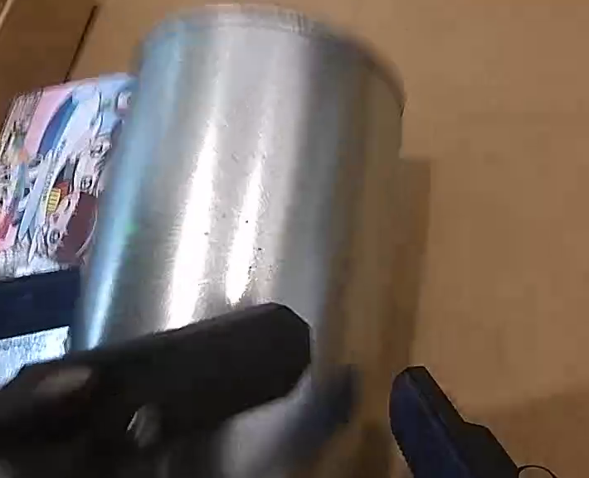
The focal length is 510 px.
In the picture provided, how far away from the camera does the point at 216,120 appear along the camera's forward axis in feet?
0.374

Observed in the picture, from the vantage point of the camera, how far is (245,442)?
0.343 ft

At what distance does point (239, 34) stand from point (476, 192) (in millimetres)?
106

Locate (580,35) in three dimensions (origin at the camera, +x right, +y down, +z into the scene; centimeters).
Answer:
(12.2, -8.2, 17.6)

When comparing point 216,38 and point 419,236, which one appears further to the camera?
point 419,236

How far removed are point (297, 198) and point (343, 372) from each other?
0.042m

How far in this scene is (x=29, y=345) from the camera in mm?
189

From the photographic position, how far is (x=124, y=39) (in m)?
0.279

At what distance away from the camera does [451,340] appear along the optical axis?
0.550ft

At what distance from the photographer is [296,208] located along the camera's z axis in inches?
4.47

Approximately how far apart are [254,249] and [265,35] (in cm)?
5.3

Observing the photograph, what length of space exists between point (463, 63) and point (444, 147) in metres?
0.039

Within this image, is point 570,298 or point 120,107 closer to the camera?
point 570,298

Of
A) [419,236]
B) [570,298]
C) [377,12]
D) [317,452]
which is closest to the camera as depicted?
[317,452]

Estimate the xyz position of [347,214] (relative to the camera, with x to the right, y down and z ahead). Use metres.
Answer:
(0.012, -0.006, 0.120)

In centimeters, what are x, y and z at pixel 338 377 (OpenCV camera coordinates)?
(1.1, 3.2, 11.7)

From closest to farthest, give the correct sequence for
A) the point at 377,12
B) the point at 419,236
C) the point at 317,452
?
the point at 317,452, the point at 419,236, the point at 377,12

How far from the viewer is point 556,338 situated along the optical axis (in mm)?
154

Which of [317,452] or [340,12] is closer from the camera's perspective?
[317,452]

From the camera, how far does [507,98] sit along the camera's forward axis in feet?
0.598

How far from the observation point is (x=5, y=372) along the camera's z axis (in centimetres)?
18.8

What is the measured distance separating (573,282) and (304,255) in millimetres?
105

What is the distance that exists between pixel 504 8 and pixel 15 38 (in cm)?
25.8
